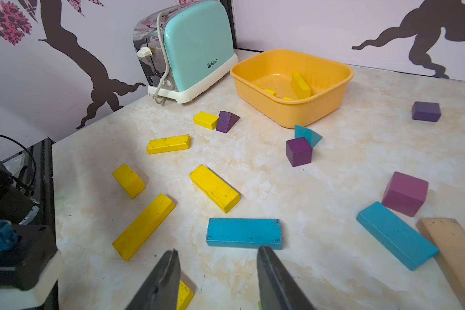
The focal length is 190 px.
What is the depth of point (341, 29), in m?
0.516
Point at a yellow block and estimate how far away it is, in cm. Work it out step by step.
Position in the image: (131, 239)
Edge pixels: (136, 219), (151, 233)
Size in pixels = sqrt((151 - 136)**2 + (233 - 219)**2) = 21 px
True size ~ 3.1 cm
Depth = focal length * true size / size in pixels = 190 * 3.1 / 21 = 28.0 cm
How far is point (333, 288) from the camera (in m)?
0.193
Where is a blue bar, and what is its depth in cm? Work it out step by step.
Position in the image: (249, 233)
Edge pixels: (207, 233), (280, 234)
Size in pixels = sqrt((280 - 207)**2 + (234 - 233)**2) = 73 px
True size ~ 9.0 cm
Depth = focal length * true size / size in pixels = 190 * 9.0 / 73 = 23.4 cm
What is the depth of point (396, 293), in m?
0.181
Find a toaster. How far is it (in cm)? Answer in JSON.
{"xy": [185, 62], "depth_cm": 48.7}
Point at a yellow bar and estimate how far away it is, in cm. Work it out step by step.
Position in the image: (176, 143)
Edge pixels: (146, 147), (190, 141)
Size in pixels = sqrt((190 - 146)**2 + (147 - 141)**2) = 44 px
True size ~ 9.6 cm
Depth = focal length * true size / size in pixels = 190 * 9.6 / 44 = 41.5 cm
